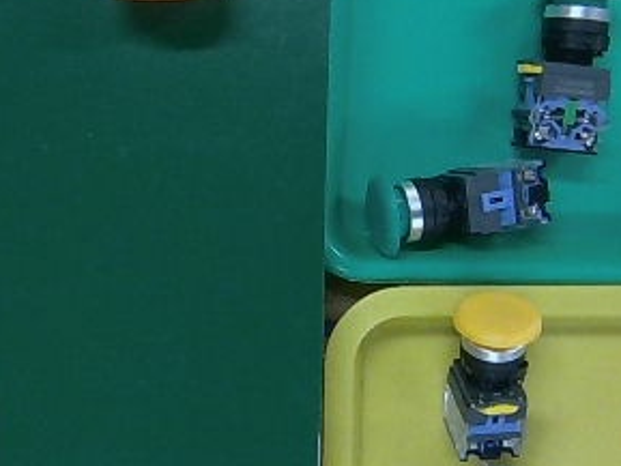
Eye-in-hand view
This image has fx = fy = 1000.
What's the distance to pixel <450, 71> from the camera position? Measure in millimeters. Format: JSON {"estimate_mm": 500}
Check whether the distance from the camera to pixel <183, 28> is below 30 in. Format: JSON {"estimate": true}
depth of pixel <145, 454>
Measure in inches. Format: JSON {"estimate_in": 16.7}
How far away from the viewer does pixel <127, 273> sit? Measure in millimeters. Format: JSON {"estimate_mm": 417}
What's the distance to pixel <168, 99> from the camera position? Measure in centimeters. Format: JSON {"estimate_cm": 41.4}
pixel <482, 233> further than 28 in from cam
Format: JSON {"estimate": false}
